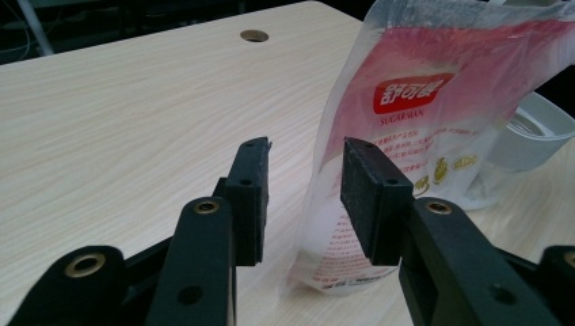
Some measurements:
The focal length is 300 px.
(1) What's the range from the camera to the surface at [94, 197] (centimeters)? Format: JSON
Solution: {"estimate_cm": 25.4}
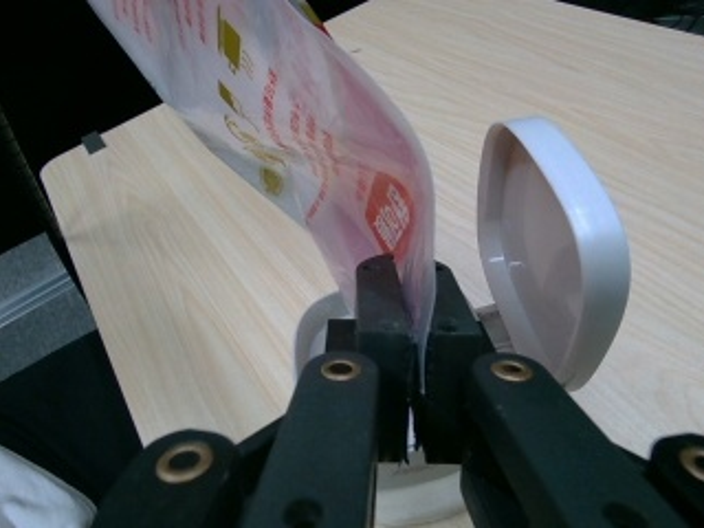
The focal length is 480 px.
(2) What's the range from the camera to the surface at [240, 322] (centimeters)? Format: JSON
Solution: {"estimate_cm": 34.0}
